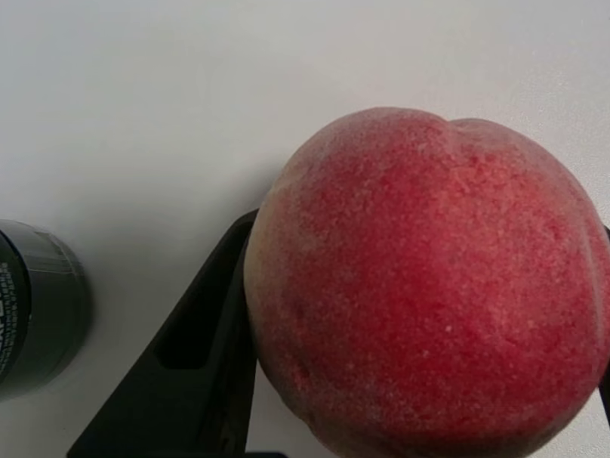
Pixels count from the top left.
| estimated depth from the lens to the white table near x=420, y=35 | 15.1 centimetres |
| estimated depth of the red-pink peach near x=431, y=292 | 6.5 centimetres |
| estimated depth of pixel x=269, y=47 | 15.7 centimetres |
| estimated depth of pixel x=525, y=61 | 14.5 centimetres |
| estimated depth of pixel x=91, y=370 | 14.9 centimetres |
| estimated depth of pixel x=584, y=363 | 6.6 centimetres |
